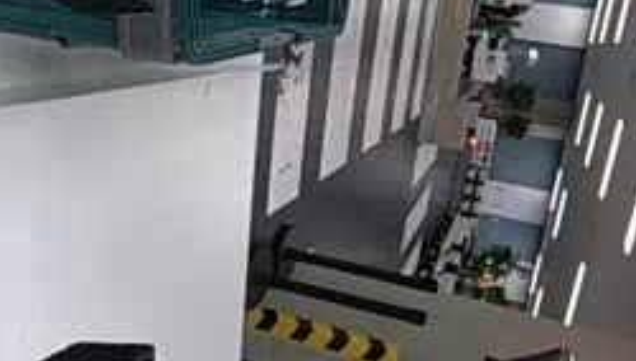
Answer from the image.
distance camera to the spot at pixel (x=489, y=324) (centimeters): 297
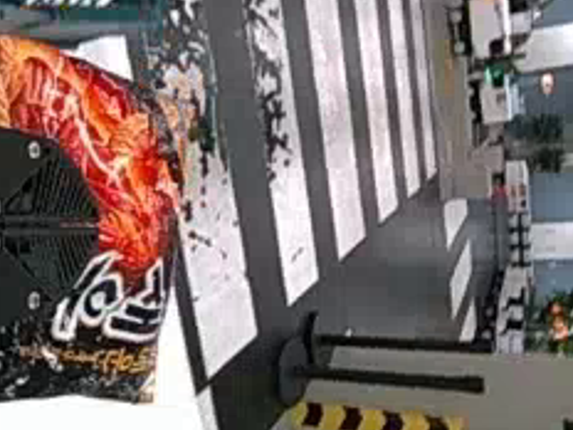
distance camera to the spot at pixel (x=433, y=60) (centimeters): 620
